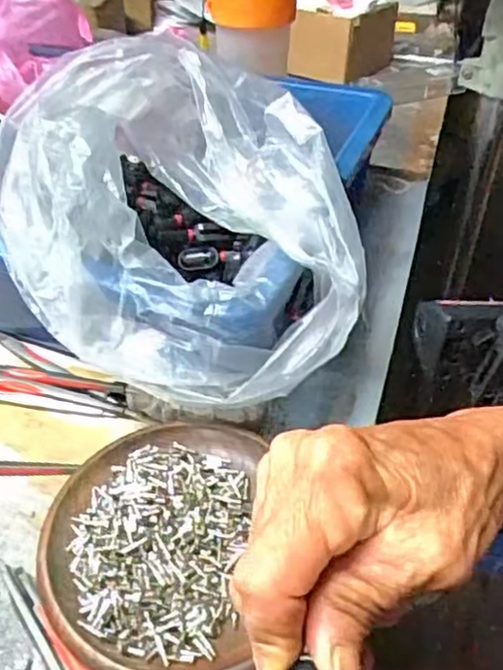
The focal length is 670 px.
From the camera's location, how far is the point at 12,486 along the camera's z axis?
1.019ft

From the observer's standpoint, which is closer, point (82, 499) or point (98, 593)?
point (98, 593)

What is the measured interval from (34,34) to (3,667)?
1.494ft

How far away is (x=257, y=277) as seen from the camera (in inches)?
12.35

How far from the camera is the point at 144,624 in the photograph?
0.25m

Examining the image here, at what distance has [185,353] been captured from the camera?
0.30 meters

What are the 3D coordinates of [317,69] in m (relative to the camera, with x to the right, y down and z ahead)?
(0.070, -0.286, 0.724)

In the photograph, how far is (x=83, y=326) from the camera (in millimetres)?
309

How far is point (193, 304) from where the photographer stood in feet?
0.95

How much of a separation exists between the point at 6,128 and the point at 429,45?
27.06 inches

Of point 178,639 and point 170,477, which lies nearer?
point 178,639

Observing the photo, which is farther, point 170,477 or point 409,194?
point 409,194

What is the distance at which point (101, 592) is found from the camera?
255mm

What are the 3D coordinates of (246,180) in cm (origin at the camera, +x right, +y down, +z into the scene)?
(-0.3, -8.2, 35.5)

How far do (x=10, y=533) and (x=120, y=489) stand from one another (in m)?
0.05

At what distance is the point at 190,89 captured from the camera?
0.36 m

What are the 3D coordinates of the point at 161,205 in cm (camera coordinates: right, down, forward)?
(-5.2, -7.5, 38.8)

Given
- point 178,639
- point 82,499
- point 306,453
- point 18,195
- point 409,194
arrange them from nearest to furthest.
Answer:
point 306,453, point 178,639, point 82,499, point 18,195, point 409,194

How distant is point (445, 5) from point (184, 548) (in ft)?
3.24

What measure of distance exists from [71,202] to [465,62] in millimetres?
547

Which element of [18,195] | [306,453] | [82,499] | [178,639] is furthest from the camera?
[18,195]

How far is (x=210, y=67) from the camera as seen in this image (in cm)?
35.4

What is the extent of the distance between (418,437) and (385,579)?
0.04 m
